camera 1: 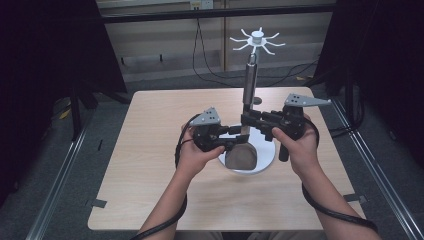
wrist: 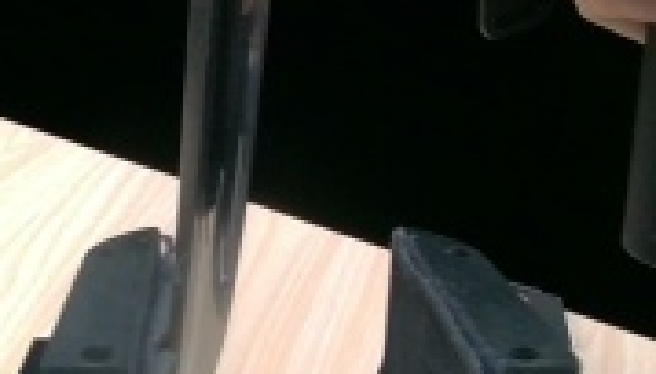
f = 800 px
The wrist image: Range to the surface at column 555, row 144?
around 973mm

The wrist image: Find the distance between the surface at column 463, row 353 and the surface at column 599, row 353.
around 403mm

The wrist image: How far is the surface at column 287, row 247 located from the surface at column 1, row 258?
around 164mm

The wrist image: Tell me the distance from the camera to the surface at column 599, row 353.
around 460mm

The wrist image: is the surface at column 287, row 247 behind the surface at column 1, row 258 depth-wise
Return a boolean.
true

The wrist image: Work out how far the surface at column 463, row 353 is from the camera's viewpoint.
around 87mm

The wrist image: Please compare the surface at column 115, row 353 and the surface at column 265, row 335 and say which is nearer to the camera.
the surface at column 115, row 353

